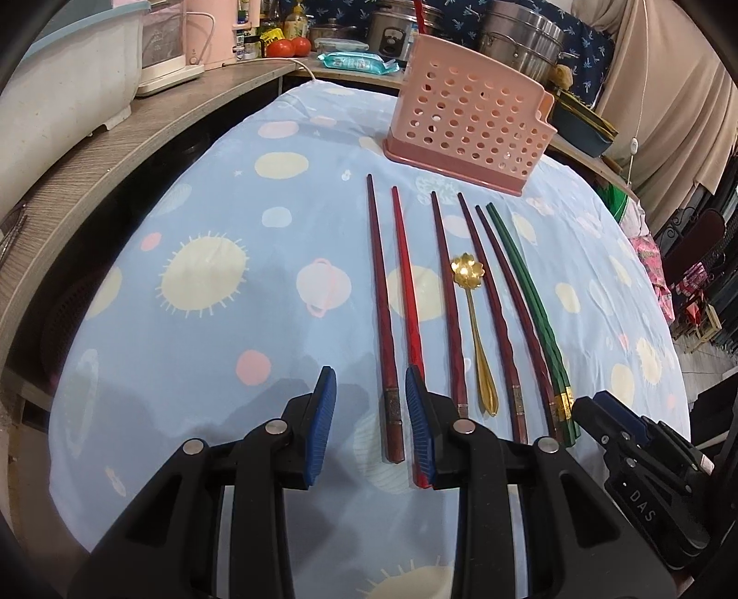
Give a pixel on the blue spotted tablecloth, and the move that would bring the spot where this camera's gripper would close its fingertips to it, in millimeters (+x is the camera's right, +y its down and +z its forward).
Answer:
(207,322), offset (-95, -21, 16)

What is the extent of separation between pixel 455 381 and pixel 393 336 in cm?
4.6

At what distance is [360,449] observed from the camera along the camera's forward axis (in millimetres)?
127

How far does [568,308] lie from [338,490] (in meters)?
0.235

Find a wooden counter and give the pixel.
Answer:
(152, 124)

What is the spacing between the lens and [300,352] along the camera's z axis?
0.150m

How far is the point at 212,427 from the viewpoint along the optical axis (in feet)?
0.382

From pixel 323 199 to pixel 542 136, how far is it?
0.853ft

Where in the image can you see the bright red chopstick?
(408, 295)

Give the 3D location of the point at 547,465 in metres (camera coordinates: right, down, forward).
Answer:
(0.045, 0.042, 0.052)

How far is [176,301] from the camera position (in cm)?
14.9

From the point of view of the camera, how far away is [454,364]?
0.530 ft

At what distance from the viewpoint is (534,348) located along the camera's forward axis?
17.9cm

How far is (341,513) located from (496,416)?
104 mm

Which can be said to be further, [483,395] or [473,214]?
[473,214]

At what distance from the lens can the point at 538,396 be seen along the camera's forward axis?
0.523 ft

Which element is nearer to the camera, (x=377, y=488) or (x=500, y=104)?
(x=377, y=488)

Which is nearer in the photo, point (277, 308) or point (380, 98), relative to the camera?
point (277, 308)

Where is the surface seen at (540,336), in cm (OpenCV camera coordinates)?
(13.1, 2.9, 18.8)

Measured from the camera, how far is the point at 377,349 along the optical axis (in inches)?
6.29
